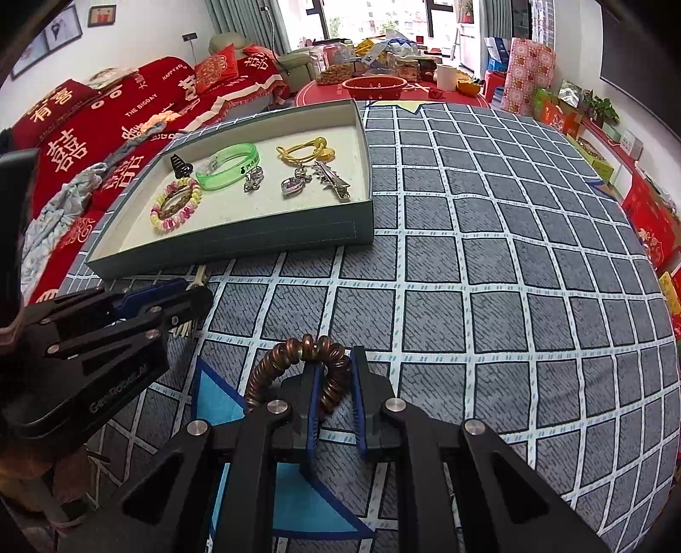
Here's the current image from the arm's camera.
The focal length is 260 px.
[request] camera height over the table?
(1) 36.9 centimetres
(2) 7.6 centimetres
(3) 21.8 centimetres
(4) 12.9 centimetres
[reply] 4
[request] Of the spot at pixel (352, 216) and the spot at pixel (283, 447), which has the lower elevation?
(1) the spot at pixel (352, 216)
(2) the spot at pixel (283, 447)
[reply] 1
